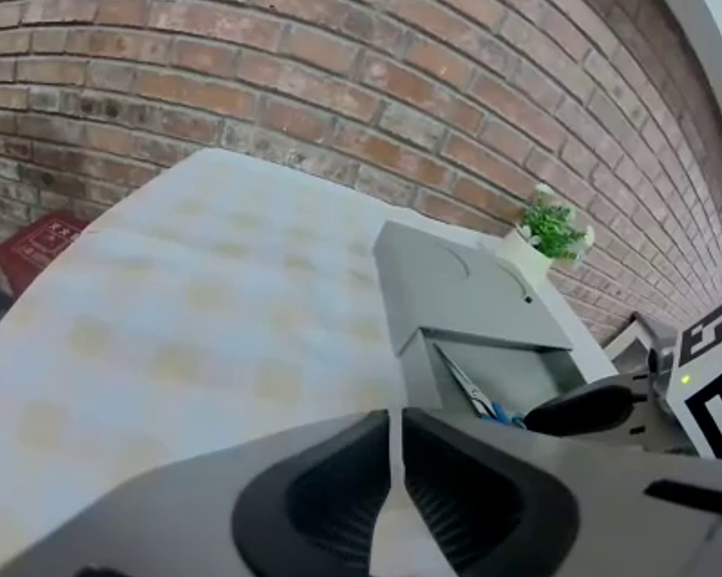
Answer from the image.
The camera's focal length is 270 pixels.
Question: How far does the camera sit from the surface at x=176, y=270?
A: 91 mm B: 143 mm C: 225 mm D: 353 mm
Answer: C

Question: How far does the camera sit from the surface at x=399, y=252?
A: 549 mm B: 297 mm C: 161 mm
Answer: B

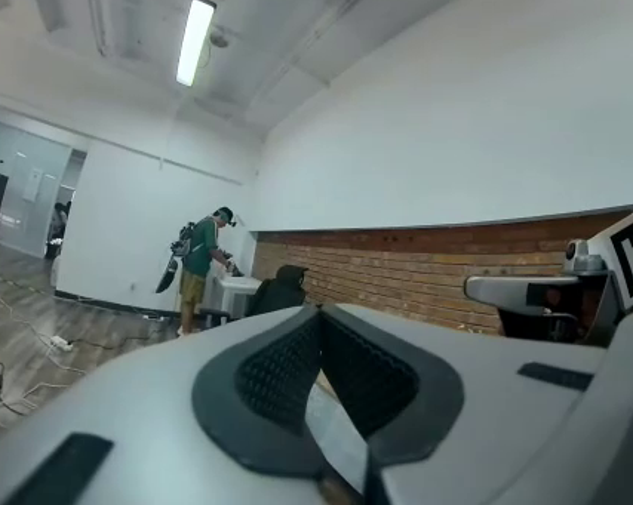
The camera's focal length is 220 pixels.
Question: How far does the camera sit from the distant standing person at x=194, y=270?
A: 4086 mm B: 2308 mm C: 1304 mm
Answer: B

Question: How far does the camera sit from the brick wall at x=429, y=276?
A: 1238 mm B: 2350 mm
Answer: A

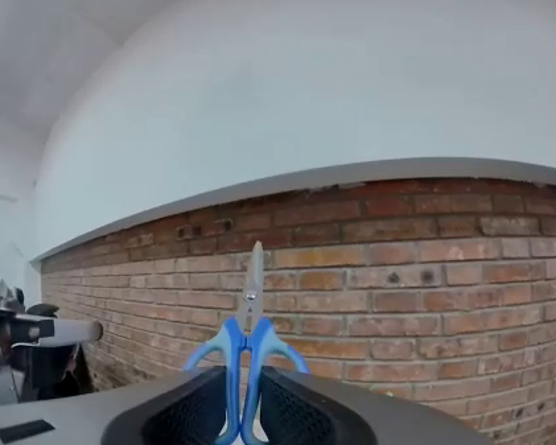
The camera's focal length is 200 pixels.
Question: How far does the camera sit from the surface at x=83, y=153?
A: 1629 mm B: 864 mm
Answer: B

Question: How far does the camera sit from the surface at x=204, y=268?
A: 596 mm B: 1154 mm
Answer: A

